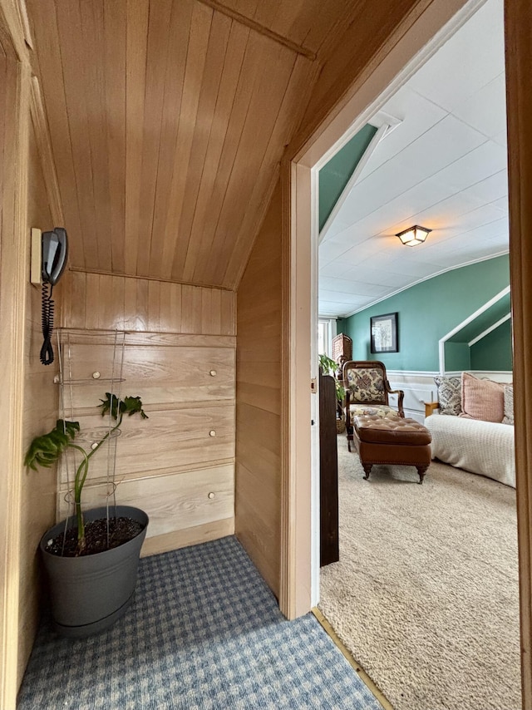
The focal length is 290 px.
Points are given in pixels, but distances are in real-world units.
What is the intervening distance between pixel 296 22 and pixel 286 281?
34.7 inches

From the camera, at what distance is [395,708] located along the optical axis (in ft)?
3.14

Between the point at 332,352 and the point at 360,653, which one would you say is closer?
the point at 360,653

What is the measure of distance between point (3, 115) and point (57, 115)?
0.92ft

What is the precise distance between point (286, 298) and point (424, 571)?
5.44 ft

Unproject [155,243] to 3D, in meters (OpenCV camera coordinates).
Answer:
(-0.61, -0.62, 1.61)

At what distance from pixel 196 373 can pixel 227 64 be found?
1.47 metres

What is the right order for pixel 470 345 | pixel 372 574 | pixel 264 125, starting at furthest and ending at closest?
pixel 470 345 > pixel 372 574 > pixel 264 125

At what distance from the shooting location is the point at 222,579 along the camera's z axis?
153 centimetres

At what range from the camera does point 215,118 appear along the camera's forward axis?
3.92 feet

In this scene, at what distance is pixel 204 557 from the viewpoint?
1698mm

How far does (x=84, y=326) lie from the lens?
1.59 meters

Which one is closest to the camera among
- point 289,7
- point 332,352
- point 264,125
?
point 289,7

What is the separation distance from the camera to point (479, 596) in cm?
143

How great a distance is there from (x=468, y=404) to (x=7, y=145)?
3.98 metres

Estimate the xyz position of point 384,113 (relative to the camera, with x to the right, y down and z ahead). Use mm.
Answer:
(641, -1306, 1576)

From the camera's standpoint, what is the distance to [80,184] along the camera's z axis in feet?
4.30

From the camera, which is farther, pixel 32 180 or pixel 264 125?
pixel 264 125

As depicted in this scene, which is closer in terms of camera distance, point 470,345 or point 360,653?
point 360,653

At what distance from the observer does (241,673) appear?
106cm

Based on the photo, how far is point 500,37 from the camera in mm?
1204

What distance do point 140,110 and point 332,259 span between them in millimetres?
2836

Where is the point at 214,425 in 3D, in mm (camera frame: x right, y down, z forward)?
(-343, 463, 1923)
